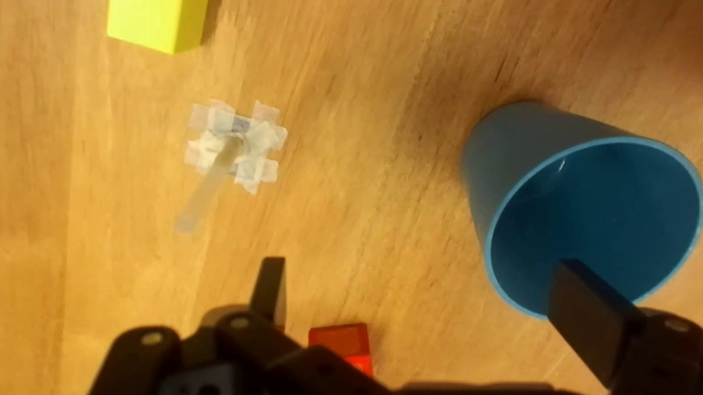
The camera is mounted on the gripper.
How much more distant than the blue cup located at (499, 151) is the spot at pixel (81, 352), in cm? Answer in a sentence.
My estimate is 10.2 cm.
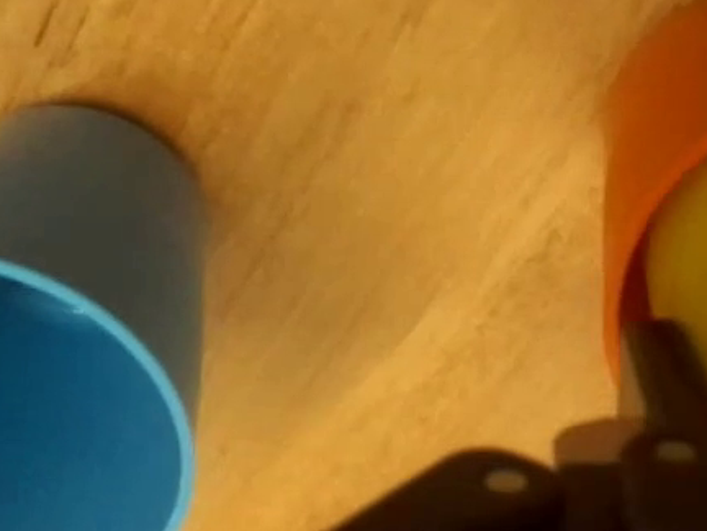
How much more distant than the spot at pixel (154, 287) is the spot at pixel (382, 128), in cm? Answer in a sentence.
My estimate is 4.9 cm.
